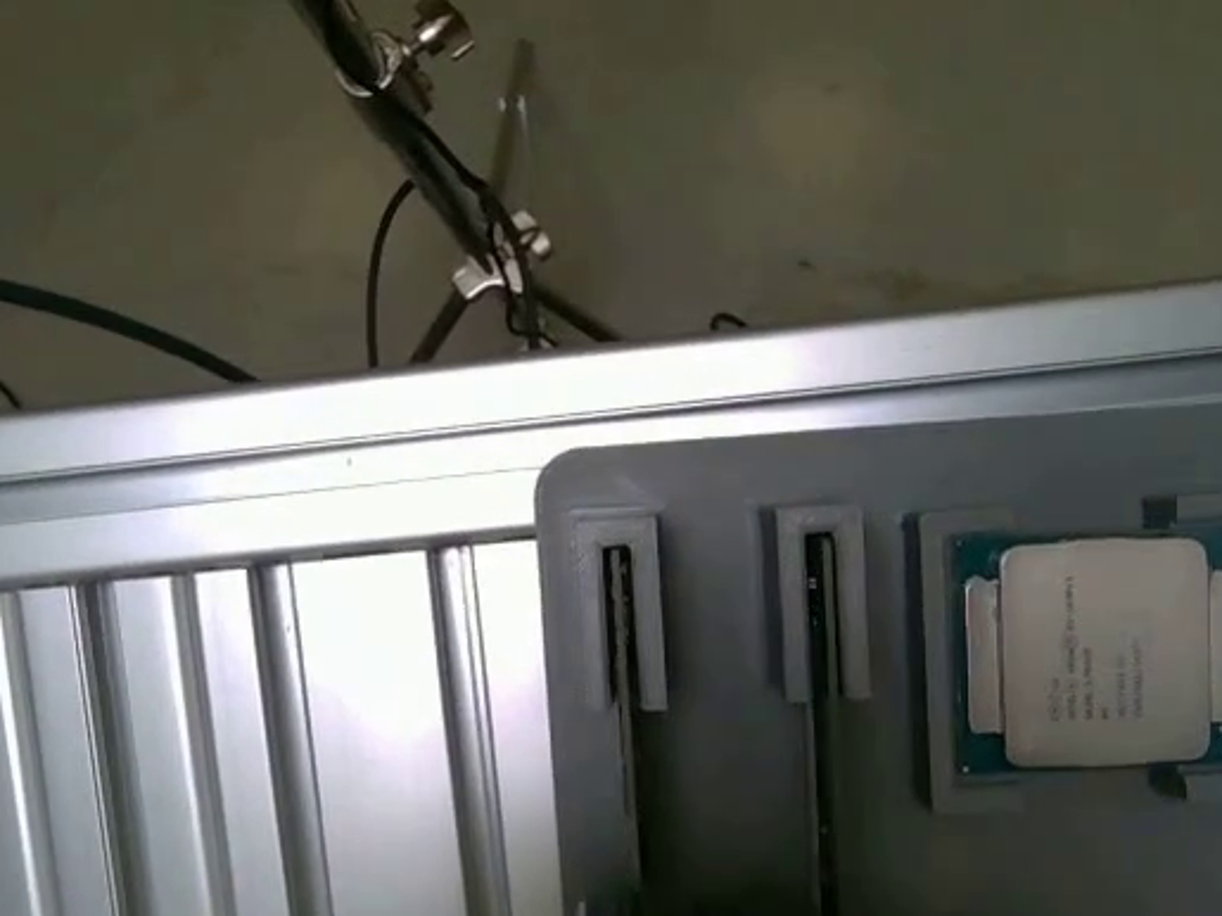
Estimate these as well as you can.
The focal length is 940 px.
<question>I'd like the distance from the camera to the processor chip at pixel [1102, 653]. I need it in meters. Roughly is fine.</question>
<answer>0.17 meters.</answer>
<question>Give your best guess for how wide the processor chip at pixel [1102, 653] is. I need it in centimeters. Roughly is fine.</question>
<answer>4 centimeters.</answer>
